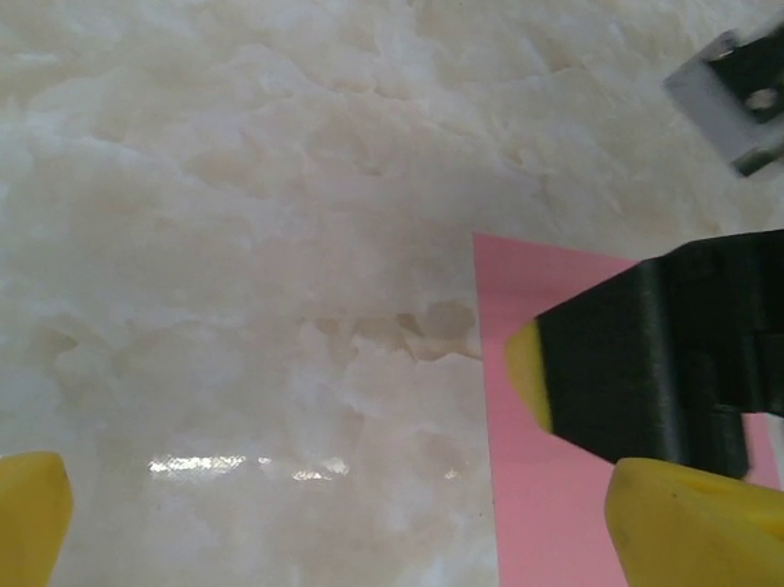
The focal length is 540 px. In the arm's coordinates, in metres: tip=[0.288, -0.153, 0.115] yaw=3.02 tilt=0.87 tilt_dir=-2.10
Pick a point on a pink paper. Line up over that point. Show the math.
Pink paper: at (559, 562)
Going straight down, the gripper lands at: (206, 473)
Gap right in the image ≈ 0.148 m
Gap up in the image ≈ -0.035 m
Image right, in the arm's axes = (cos(yaw), sin(yaw)) = (cos(3.02), sin(3.02)) = (-0.993, 0.121)
Image up, in the arm's axes = (-sin(yaw), cos(yaw)) = (-0.121, -0.993)
Move = gap right · image right + gap up · image up = 0.148 · (-0.993, 0.121) + (-0.035) · (-0.121, -0.993) = (-0.143, 0.053) m
New position = tip + move = (0.288, -0.153) + (-0.143, 0.053) = (0.145, -0.100) m
Distance to move = √((-0.143)² + 0.053²) = 0.153 m
Lined up to begin with (within 0.02 m)? 0.153 ≥ 0.02, so no
